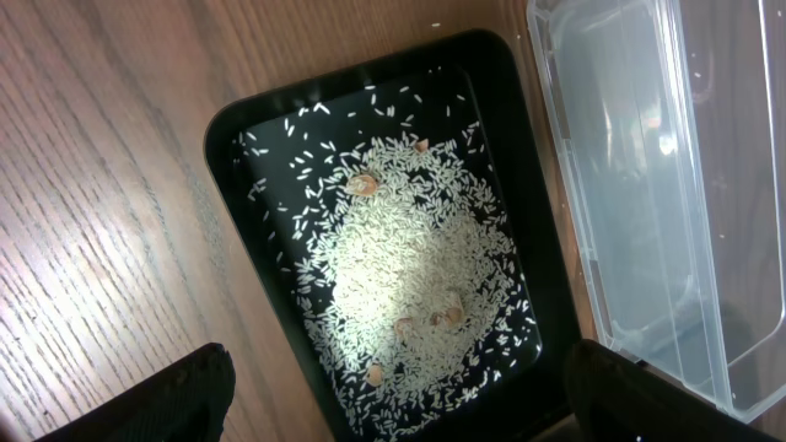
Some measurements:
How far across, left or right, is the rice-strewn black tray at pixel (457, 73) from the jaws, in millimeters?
43 right

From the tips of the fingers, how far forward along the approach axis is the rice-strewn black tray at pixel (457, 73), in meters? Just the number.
0.224

